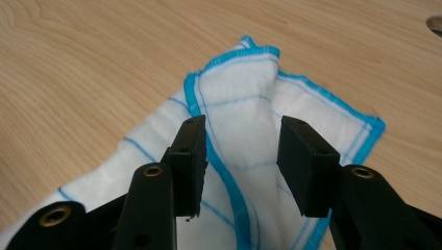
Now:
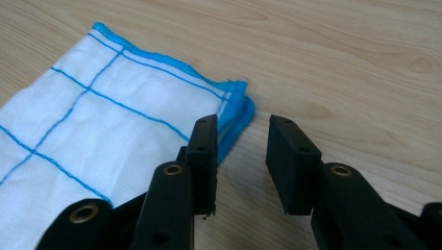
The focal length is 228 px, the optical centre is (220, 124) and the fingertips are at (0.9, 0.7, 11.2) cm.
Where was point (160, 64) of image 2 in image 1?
[302, 83]
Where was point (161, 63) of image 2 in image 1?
[303, 82]
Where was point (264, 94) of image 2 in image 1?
[388, 122]
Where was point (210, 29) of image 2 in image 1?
[333, 61]
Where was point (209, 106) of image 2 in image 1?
[348, 129]
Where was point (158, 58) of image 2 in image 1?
[302, 78]
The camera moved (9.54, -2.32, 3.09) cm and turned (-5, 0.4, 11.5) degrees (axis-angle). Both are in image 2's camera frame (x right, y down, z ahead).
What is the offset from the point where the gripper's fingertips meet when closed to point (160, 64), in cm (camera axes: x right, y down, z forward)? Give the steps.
In image 1: (302, 83)
Lens distortion: small
With the camera's turn undone = (302, 83) rotated by (5, -0.4, -11.5) degrees = (290, 46)
Parallax in x = 290 - 160 = 130 px
Pixels from centre = 290 - 220 = 70 px
Depth = (focal length · move right - pixels from centre · move ahead) / parallax = (228 · 9.54 - 70 · 3.09) / 130 = (2175.12 - 216.3) / 130 = 1958.82 / 130 = 15.1 cm
Right of the camera = (x - centre x) · depth / focal length = (160 - 220) · 15.1 / 228 = -4.0 cm
Down from the camera = (y - centre y) · depth / focal length = (64 - 124) · 15.1 / 228 = -4.0 cm
Offset = (right, down, depth) - fingertips = (-4.0, -4.0, 15.1) - (0.9, 0.7, 11.2) = (-4.9, -4.7, 3.9) cm
Between the fingers? no
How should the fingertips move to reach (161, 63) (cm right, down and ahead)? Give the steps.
In image 1: (303, 82)
Lens distortion: small
With the camera's turn undone = (303, 82) rotated by (5, -0.4, -11.5) degrees = (291, 45)
Parallax in x = 291 - 161 = 130 px
Pixels from centre = 291 - 220 = 71 px
Depth = (focal length · move right - pixels from centre · move ahead) / parallax = (228 · 9.54 - 71 · 3.09) / 130 = (2175.12 - 219.39) / 130 = 1955.73 / 130 = 15.0 cm
Right of the camera = (x - centre x) · depth / focal length = (161 - 220) · 15.0 / 228 = -3.9 cm
Down from the camera = (y - centre y) · depth / focal length = (63 - 124) · 15.0 / 228 = -4.0 cm
Offset = (right, down, depth) - fingertips = (-3.9, -4.0, 15.0) - (0.9, 0.7, 11.2) = (-4.8, -4.7, 3.8) cm
Between the fingers? no
